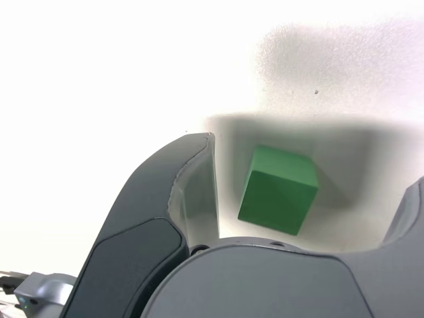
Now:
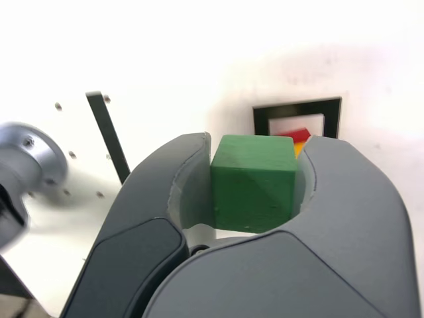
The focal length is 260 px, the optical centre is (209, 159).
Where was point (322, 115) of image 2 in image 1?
out of view
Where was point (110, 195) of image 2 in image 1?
out of view
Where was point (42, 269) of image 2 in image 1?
out of view
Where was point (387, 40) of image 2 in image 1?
out of view
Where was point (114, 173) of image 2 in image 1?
out of view
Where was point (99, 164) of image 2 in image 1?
out of view
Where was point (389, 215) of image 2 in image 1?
out of view
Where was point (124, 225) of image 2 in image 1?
on the gripper
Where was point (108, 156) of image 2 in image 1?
out of view
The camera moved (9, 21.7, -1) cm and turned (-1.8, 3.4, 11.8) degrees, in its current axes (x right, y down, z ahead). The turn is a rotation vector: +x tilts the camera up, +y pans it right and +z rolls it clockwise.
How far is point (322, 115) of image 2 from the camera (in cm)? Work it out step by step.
Same point in image 1: out of view, so can't triangulate
Depth by eye ≈ 29.3 cm
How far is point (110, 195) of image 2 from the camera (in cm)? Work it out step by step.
Same point in image 1: out of view, so can't triangulate
Depth by eye ≈ 37.7 cm
